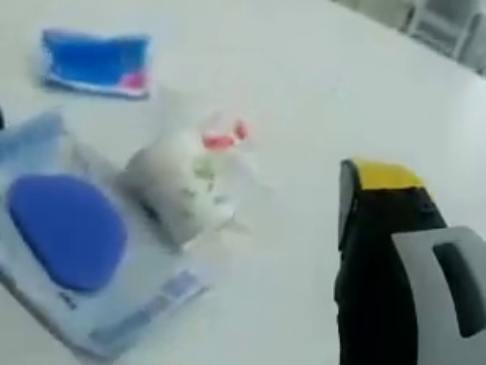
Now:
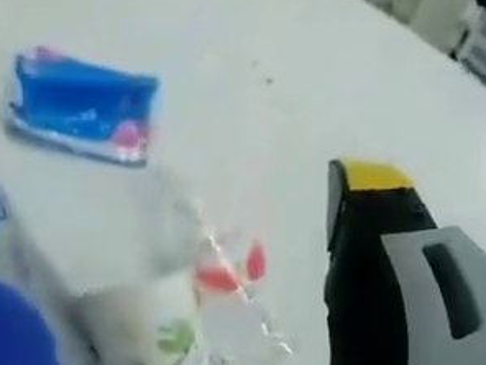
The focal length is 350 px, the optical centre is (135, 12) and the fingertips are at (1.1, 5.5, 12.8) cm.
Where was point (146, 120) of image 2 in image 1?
[143, 69]
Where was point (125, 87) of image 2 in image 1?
[126, 45]
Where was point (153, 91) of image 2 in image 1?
[147, 45]
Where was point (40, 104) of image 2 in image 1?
[65, 63]
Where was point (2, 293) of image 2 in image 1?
[71, 183]
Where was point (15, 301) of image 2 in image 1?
[83, 187]
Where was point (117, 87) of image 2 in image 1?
[120, 46]
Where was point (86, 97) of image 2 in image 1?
[98, 56]
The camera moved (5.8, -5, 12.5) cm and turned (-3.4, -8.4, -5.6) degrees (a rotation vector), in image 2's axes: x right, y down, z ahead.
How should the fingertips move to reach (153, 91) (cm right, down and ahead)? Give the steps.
Same point in image 1: (147, 45)
Lens distortion: small
Without the rotation = (147, 45) rotated by (3.4, 8.4, 5.6) degrees = (196, 28)
Parallax in y = 28 - 91 = -63 px
Pixels from centre = 28 - 12 = 16 px
Depth = (focal length * move down - pixels from centre * move ahead) / parallax = (350 * (-5) - 16 * 12.5) / (-63) = (-1750 - 200) / (-63) = -1950 / (-63) = 31.0 cm
Right of the camera ~ 1.6 cm
Down from the camera ~ 7.2 cm
From the fingertips = (right, down, depth) - fingertips = (1.6, 7.2, 31.0) - (1.1, 5.5, 12.8) = (0.5, 1.7, 18.2) cm
Between the fingers? no
